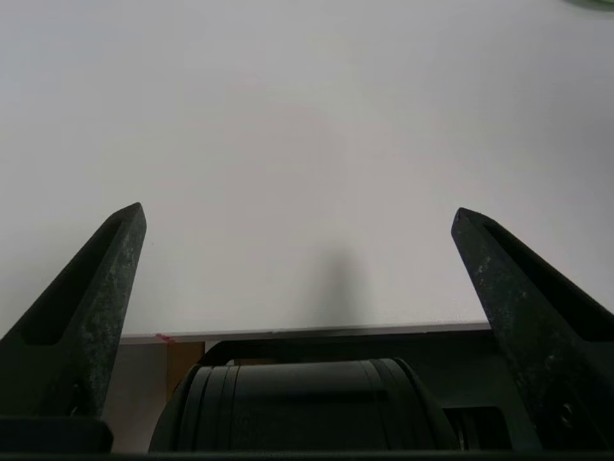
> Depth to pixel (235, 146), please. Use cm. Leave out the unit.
18.2
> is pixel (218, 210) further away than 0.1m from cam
Yes.
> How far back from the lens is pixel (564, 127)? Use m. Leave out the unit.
0.187
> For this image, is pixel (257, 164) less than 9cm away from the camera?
No.
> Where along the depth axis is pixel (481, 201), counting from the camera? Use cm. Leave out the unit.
17.3
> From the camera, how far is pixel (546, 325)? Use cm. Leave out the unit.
8.4
